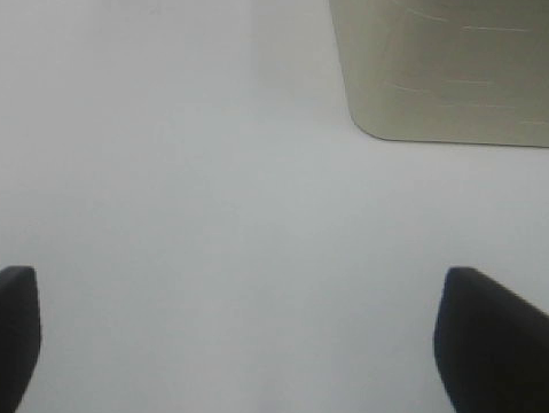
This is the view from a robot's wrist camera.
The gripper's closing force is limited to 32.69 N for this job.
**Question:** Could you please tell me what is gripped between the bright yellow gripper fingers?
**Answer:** The gripper fingers are black rather than bright yellow, and nothing is gripped between them.

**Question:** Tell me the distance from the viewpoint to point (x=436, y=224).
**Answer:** About 432 mm.

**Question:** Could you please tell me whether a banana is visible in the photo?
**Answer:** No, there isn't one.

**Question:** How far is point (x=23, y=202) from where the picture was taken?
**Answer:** About 402 mm.

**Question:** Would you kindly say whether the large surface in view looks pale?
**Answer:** Yes, it does.

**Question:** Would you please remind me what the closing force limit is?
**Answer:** 32.69 N

